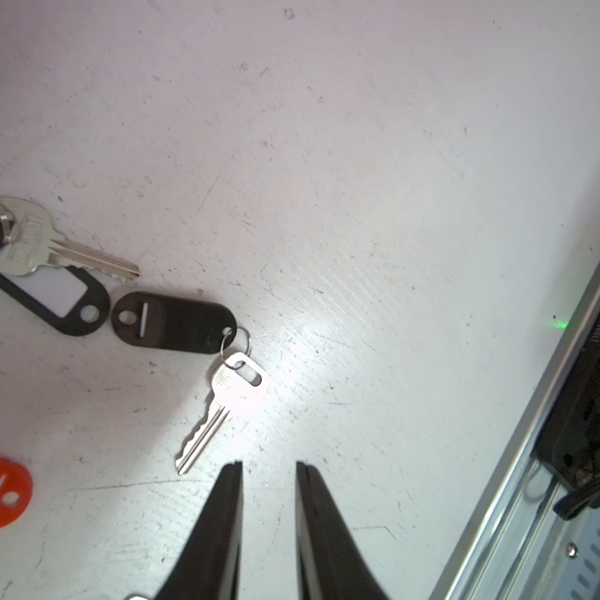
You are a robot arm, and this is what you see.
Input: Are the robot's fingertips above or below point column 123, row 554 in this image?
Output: above
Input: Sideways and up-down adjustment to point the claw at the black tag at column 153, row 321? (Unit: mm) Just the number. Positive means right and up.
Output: -45, 18
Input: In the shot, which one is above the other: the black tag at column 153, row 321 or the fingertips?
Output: the black tag at column 153, row 321
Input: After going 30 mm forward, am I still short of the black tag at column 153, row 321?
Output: yep
